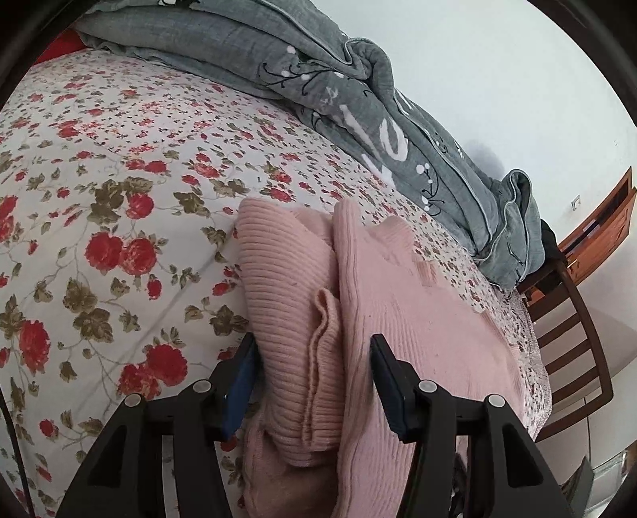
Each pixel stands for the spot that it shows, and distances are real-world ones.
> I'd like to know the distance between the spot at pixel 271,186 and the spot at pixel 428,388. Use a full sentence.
As the crow flies, the spot at pixel 271,186 to the spot at pixel 428,388 is 205mm.
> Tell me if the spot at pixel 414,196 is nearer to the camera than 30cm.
no
